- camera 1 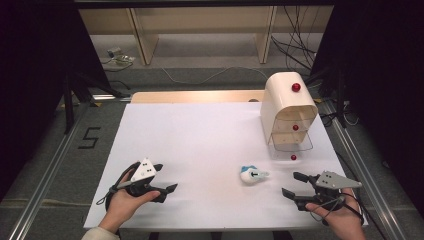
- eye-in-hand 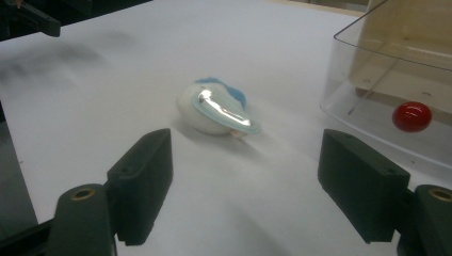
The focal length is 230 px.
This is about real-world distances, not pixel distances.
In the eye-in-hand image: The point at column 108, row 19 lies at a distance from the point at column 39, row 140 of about 14 inches.
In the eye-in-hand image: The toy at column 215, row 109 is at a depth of 8 inches.
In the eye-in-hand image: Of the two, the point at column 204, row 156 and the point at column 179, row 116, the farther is the point at column 179, row 116.
